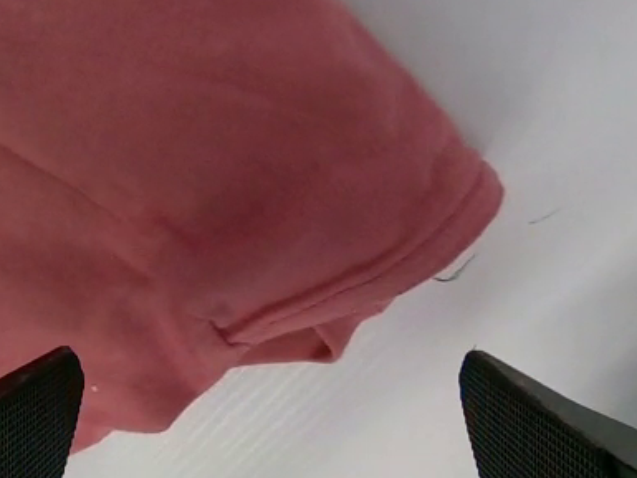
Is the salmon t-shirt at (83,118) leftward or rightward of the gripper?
left
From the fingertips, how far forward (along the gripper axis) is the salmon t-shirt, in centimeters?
4.2
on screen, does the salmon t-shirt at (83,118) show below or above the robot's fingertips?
above
